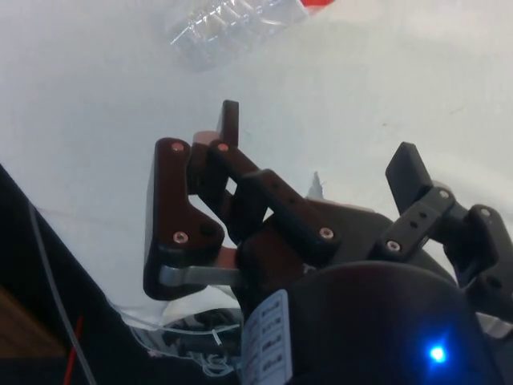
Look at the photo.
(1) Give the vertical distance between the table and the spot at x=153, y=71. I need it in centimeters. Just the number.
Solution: 0.0
